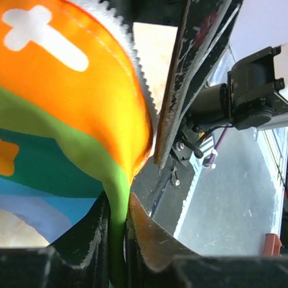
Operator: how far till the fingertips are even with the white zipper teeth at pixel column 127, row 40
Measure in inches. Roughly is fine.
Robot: approximately 1 in
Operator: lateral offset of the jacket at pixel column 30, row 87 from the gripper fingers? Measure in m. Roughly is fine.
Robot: left by 0.03 m
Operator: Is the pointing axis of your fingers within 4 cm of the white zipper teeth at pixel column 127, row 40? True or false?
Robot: false
